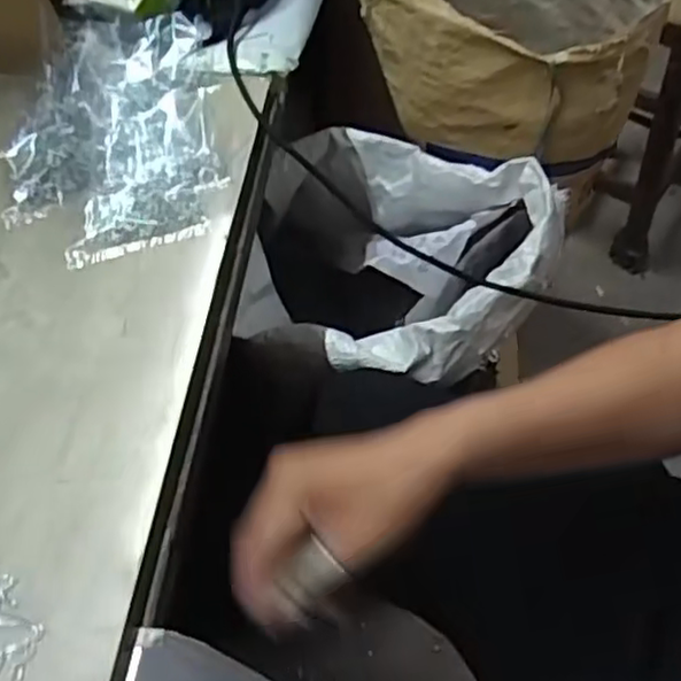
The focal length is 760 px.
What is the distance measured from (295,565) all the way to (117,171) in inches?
12.78

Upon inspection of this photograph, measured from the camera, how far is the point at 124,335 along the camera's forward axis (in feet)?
1.576

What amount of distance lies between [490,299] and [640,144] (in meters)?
1.174

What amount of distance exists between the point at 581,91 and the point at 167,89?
0.472m

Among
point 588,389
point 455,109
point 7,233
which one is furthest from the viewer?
point 455,109

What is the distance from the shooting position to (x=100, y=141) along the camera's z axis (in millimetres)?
577

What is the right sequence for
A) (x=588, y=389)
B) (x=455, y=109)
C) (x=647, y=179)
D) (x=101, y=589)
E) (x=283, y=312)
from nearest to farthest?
(x=101, y=589) → (x=588, y=389) → (x=283, y=312) → (x=455, y=109) → (x=647, y=179)

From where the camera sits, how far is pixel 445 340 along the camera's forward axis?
2.006 feet

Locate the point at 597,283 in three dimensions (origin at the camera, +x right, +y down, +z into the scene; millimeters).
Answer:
(537, -119, 1546)

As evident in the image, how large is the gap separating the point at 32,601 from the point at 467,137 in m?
0.716

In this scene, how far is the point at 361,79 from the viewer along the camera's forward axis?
3.406 ft

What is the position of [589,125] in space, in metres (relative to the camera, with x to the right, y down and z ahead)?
(0.292, -0.251, 0.872)

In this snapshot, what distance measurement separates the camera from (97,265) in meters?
0.516

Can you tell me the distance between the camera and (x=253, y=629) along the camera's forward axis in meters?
0.398

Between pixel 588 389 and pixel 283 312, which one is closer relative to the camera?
pixel 588 389

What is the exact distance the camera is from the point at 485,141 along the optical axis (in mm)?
906

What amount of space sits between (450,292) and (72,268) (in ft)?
1.052

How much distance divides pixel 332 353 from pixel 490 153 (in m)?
0.420

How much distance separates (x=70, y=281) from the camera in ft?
1.677

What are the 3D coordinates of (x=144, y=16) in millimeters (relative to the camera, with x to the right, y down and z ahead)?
(-165, -274, 658)

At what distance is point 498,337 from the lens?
62.6cm

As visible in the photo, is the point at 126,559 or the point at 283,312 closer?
the point at 126,559

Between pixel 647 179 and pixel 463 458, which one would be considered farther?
pixel 647 179
